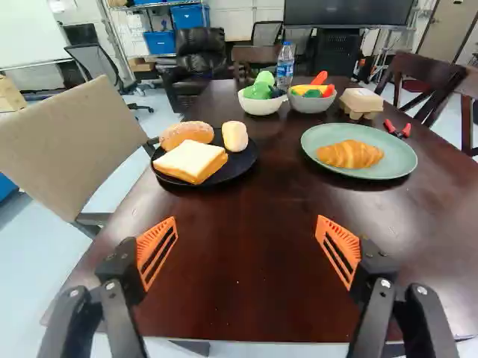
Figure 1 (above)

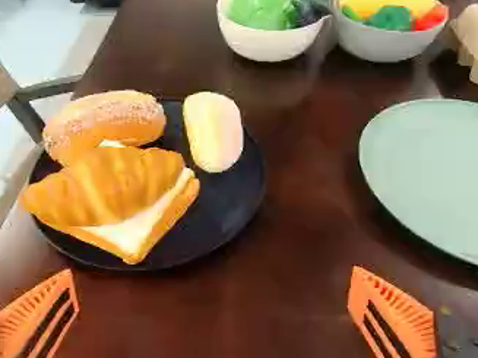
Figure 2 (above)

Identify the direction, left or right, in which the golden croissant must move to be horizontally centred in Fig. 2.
right
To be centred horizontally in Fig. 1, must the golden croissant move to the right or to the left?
left
